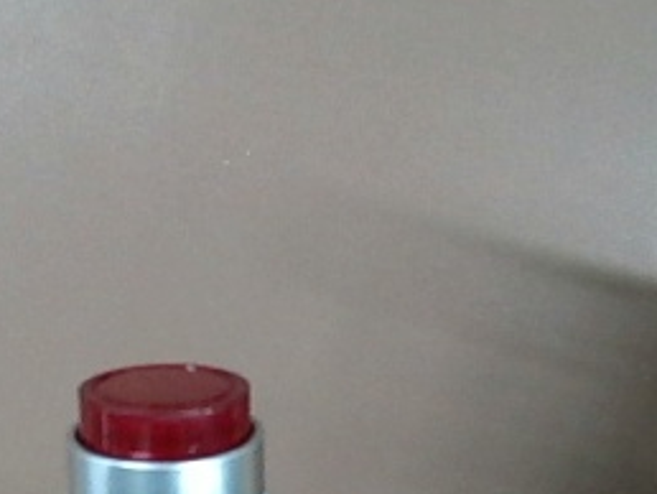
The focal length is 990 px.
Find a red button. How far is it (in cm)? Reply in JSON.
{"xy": [182, 411], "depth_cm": 12.8}
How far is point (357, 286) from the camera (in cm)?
42.3
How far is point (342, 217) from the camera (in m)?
0.418
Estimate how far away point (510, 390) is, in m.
0.430
